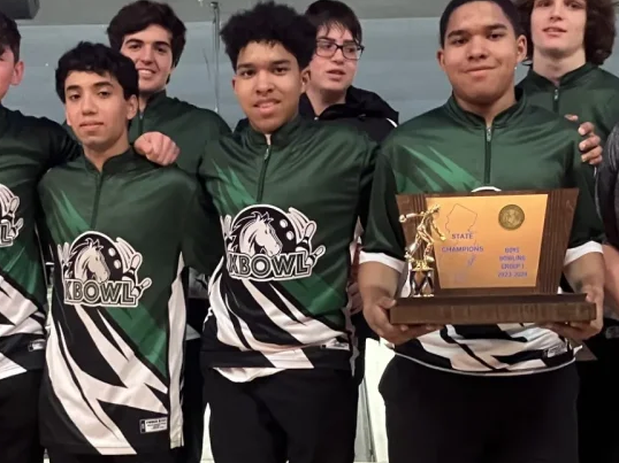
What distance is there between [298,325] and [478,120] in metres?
0.49

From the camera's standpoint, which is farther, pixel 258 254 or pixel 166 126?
pixel 166 126

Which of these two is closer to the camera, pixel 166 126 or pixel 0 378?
pixel 0 378

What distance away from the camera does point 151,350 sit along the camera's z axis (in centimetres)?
190

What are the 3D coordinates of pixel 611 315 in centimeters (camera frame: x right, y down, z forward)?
(57, 16, 190)

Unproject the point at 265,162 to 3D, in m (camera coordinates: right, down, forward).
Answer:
(-0.08, -0.13, 1.88)

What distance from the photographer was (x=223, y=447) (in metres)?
1.86

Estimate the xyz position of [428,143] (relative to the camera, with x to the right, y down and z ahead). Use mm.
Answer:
(206, -151, 1762)

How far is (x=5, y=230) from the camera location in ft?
6.34

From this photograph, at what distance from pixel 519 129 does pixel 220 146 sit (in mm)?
576

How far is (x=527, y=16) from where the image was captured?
204 cm

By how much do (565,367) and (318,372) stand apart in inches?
17.4

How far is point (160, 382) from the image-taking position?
1.90 metres

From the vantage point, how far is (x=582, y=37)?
6.62 feet

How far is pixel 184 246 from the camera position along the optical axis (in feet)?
6.47

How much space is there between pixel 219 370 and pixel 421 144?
0.56 meters

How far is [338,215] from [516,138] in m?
0.34

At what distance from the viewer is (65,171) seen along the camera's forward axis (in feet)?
6.41

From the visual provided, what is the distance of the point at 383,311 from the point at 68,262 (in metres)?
0.68

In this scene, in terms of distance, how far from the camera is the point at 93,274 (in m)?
1.90

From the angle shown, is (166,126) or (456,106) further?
(166,126)
